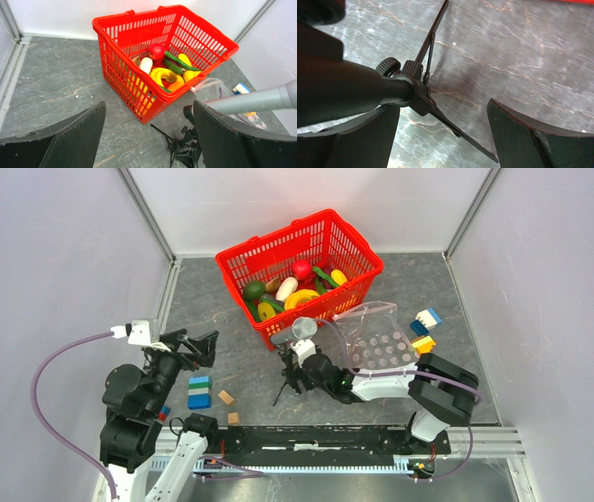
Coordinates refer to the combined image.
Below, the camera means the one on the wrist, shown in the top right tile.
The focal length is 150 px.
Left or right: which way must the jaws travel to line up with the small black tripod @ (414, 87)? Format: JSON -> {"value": "left"}
